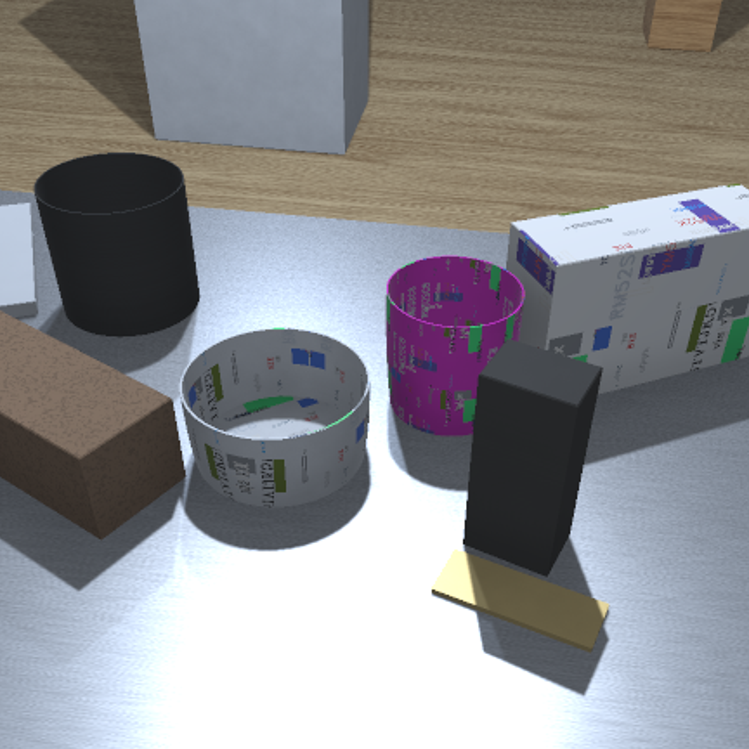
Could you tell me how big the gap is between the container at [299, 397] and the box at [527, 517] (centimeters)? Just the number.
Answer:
8
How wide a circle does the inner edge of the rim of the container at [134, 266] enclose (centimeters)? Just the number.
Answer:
10
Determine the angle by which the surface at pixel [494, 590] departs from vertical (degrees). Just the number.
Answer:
90
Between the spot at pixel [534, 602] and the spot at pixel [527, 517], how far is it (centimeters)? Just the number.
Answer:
5
